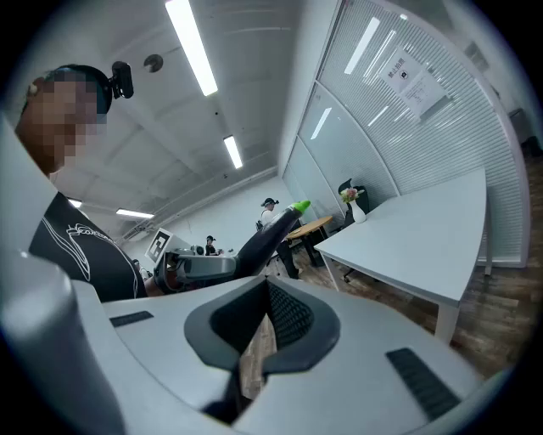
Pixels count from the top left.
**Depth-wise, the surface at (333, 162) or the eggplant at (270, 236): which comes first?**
the eggplant at (270, 236)

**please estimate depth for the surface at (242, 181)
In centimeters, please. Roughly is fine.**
425 cm

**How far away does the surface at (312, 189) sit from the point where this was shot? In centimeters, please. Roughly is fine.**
287 cm

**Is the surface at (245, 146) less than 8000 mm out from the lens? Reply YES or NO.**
YES

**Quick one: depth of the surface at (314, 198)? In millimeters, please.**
2968 mm

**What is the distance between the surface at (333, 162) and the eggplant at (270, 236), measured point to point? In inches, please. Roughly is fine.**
81 in

